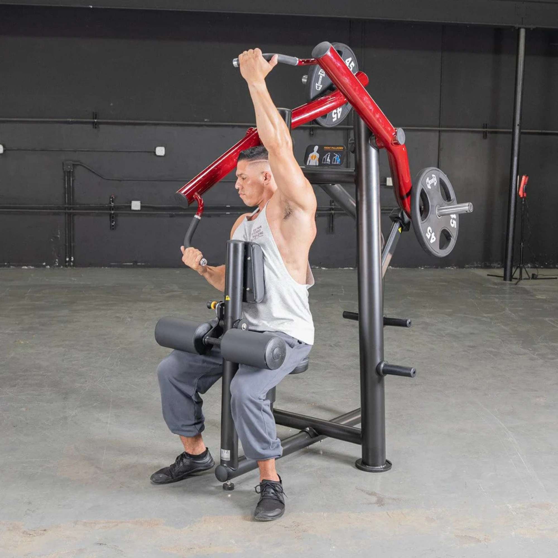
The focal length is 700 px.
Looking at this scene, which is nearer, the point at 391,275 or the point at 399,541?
the point at 399,541

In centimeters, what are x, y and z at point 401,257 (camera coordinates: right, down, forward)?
(157, -28, 891)

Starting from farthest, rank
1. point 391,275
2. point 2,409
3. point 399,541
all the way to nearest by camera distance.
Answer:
point 391,275
point 2,409
point 399,541

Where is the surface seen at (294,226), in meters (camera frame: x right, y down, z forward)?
(0.06, -0.19, 2.55)

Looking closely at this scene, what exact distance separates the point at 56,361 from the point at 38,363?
0.38 feet

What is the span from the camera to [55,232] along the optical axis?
8.46 m

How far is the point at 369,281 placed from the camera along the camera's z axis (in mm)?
2887

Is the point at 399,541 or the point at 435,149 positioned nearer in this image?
the point at 399,541

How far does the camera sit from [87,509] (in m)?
2.54

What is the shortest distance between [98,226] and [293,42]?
3.27 metres

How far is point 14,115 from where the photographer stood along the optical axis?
8266 millimetres

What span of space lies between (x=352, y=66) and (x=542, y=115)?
6.76 m

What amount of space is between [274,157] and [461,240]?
694 centimetres

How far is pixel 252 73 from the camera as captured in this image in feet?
7.44

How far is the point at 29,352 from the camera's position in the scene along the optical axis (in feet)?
15.4

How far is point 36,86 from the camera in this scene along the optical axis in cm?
828

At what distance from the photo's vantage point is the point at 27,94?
8.28 meters

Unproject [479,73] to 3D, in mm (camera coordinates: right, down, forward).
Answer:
(2535, -2595, 8805)

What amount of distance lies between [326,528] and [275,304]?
2.69 feet

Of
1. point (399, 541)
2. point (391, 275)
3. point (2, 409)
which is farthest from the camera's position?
point (391, 275)

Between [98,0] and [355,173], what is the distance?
5.67 meters

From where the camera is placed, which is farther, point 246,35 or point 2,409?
point 246,35

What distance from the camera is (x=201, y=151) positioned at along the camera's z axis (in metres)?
8.56
